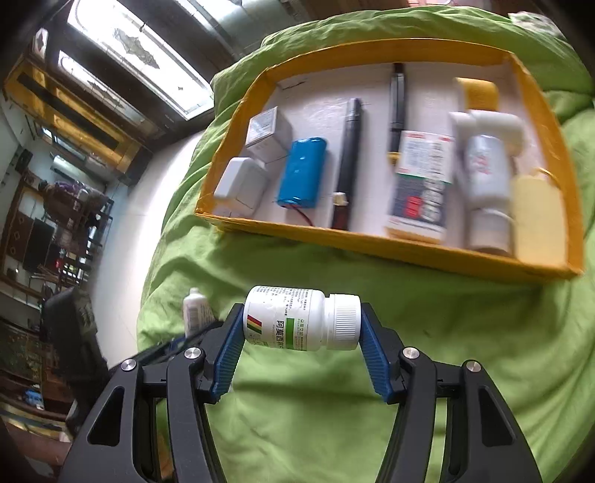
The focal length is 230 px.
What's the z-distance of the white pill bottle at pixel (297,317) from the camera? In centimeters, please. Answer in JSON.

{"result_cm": 10.1}

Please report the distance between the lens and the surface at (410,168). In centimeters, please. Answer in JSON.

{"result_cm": 12.0}

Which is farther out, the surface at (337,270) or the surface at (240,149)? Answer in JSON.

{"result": "surface at (240,149)"}

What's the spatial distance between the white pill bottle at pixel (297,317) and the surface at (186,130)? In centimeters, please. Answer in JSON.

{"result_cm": 206.1}

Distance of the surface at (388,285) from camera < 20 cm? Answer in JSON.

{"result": true}

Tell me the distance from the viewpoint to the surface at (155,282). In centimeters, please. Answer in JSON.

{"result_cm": 24.1}

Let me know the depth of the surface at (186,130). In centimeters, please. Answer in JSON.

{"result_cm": 158.5}

